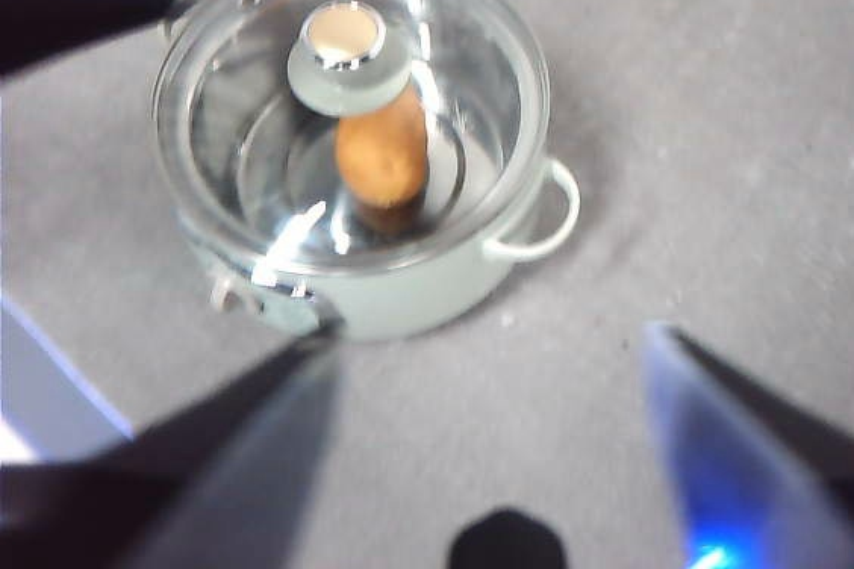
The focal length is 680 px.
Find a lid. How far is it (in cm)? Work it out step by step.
Location: (382, 20)
Endpoints: (158, 136), (547, 78)
Size in pixels = √((547 − 158)² + (136 − 78)²) = 393 px
True size ≈ 23.3 cm
Distance = focal length × true size ÷ size in pixels = 680 × 23.3 ÷ 393 = 40.3 cm
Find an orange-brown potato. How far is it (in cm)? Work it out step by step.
Location: (382, 144)
Endpoints: (341, 176), (425, 134)
Size in pixels = √((425 − 341)² + (176 − 134)²) = 94 px
True size ≈ 6.2 cm
Distance = focal length × true size ÷ size in pixels = 680 × 6.2 ÷ 94 = 44.9 cm
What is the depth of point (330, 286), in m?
0.381
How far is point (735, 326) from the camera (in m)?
0.501
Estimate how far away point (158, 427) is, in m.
0.087
